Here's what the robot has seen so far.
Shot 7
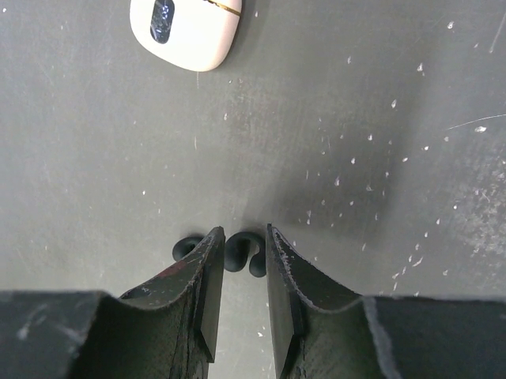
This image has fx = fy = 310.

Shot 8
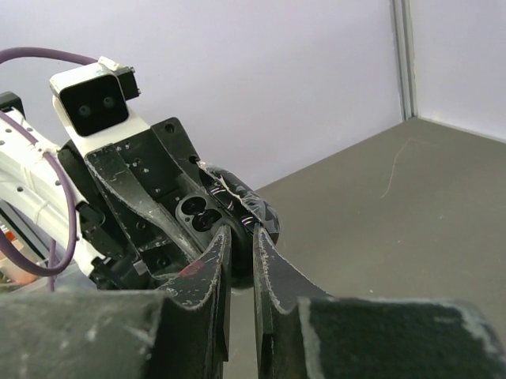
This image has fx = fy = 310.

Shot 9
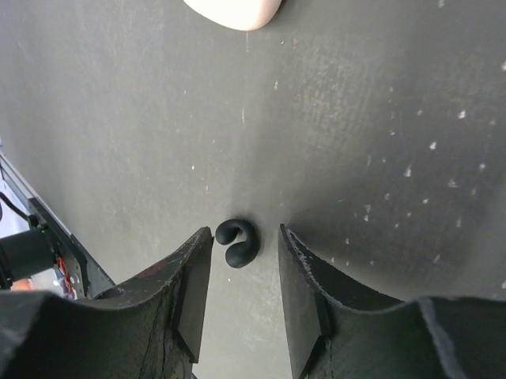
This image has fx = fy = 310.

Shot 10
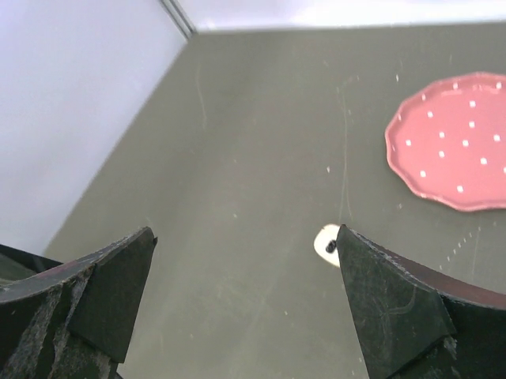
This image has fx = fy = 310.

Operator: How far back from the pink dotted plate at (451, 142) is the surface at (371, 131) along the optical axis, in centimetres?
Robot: about 6.8 centimeters
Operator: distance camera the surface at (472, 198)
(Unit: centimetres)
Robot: about 35.2 centimeters
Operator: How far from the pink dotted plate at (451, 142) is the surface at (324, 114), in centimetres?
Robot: about 19.1 centimeters
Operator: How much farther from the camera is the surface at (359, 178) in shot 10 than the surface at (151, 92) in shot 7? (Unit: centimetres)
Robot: 25.9 centimeters
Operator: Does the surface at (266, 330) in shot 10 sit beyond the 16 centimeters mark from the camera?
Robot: yep
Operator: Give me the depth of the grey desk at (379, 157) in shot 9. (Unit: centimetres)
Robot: about 11.1 centimeters
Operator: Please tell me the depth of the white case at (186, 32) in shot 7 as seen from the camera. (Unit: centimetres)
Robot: about 13.1 centimeters
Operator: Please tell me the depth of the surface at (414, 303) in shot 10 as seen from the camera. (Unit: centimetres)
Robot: about 8.1 centimeters
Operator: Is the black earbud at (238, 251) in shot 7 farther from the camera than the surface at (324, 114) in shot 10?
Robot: nope
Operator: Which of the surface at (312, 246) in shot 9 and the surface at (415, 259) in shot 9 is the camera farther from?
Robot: the surface at (312, 246) in shot 9
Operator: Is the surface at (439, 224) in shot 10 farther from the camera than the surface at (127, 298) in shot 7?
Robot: yep
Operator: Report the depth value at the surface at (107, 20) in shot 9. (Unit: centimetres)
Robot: about 20.9 centimeters
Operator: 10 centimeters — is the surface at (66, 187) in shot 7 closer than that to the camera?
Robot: nope
